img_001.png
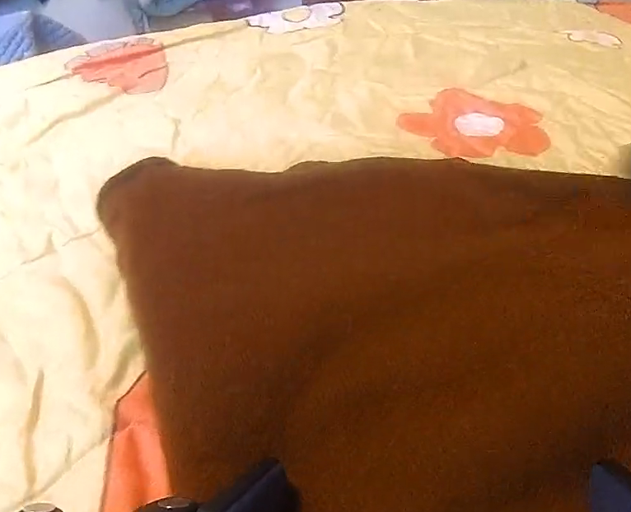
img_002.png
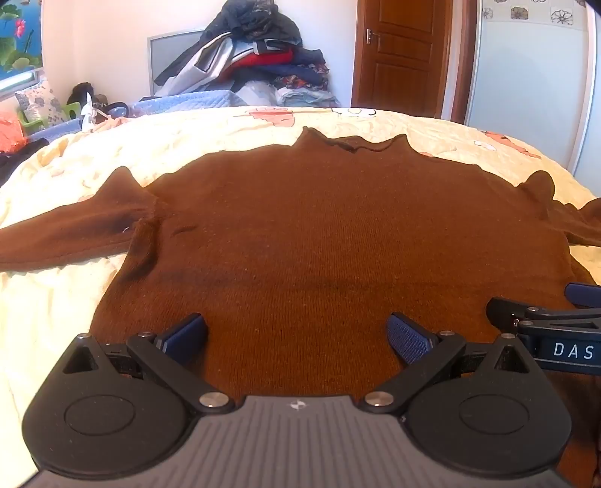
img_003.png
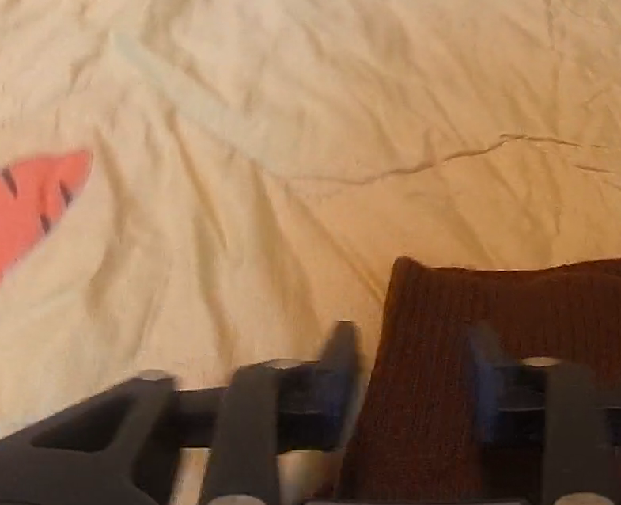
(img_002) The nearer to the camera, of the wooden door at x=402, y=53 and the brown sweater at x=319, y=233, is the brown sweater.
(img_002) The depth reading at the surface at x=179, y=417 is 50 mm.
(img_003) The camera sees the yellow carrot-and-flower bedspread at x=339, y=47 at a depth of 239 mm.
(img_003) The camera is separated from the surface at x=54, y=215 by 187 mm.
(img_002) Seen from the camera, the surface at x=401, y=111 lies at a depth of 2163 mm.
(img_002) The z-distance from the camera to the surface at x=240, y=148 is 342 mm.
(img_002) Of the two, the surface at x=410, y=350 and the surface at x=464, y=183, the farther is the surface at x=464, y=183.
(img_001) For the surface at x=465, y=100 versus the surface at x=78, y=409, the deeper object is the surface at x=465, y=100.
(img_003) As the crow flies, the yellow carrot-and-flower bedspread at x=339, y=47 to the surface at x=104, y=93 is 99 mm.
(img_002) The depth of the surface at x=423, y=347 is 93 mm.
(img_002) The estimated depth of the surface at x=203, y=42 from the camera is 1412 mm.
